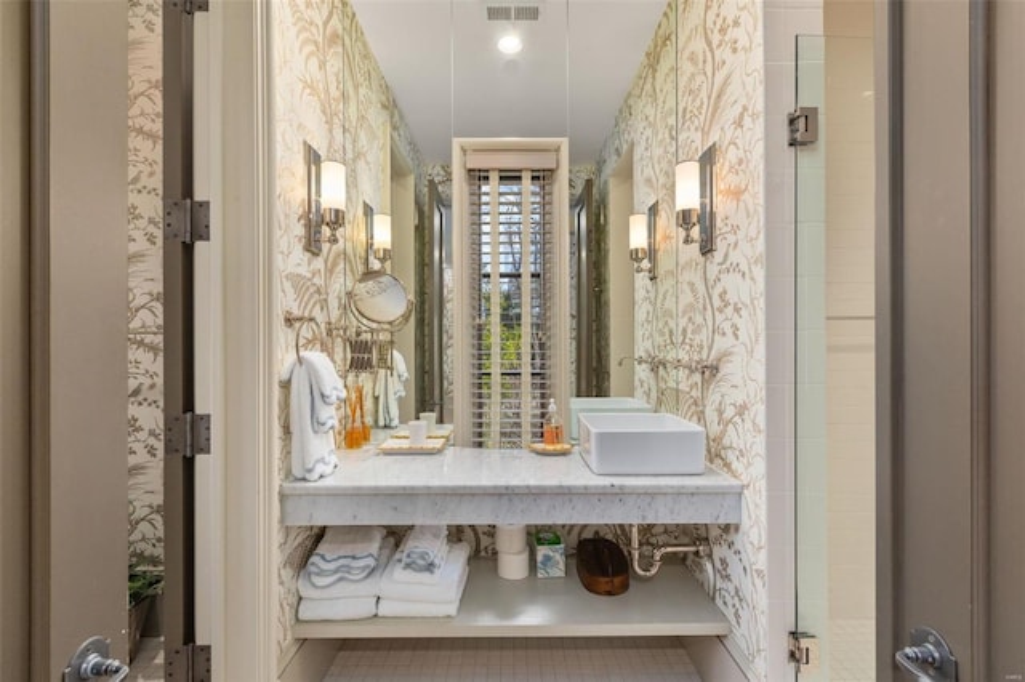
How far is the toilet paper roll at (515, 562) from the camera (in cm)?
193.1
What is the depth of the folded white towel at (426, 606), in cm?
162.9
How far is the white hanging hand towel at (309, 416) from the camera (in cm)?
158.1
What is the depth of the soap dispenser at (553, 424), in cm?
206.7
